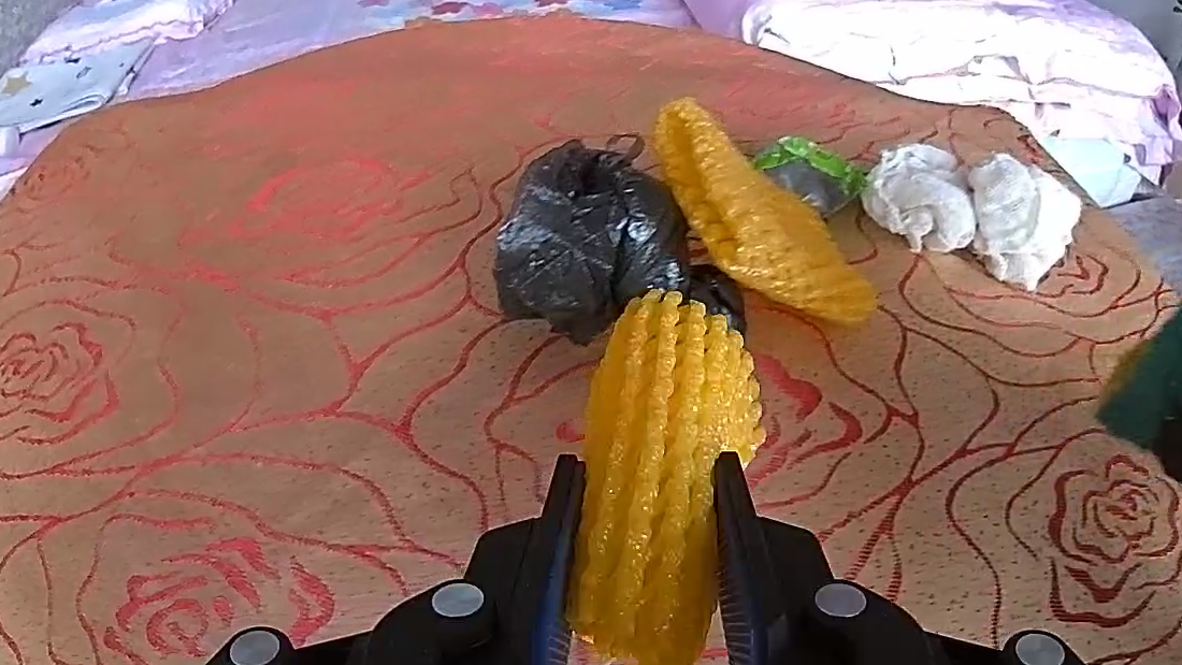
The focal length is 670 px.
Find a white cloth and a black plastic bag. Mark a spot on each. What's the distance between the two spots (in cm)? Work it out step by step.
White cloth: pixel (912, 193), depth ≈ 23.1 cm
Black plastic bag: pixel (590, 233), depth ≈ 16.6 cm
Difference across the image ≈ 11.7 cm
Depth difference = 23.1 - 16.6 = 6.5 cm
Distance = √(difference across the image² + depth difference²) = √(11.7² + 6.5²) = 13.4 cm
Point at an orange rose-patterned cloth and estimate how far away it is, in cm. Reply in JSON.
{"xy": [220, 378], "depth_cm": 17.1}
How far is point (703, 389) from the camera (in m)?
0.123
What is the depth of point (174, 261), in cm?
20.4
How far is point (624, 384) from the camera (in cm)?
12.2
